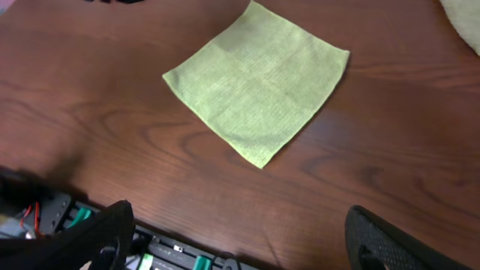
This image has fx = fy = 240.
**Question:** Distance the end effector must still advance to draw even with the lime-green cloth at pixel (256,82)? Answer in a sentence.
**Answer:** Along where the gripper points, the separation between its tips and the lime-green cloth at pixel (256,82) is 427 mm.

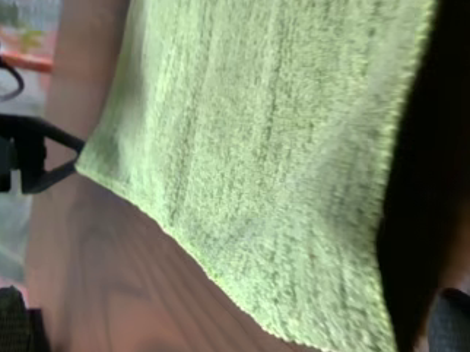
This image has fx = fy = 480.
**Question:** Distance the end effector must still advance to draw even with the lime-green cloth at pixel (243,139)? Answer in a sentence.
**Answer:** Along where the gripper points, the separation between its tips and the lime-green cloth at pixel (243,139) is 93 mm.

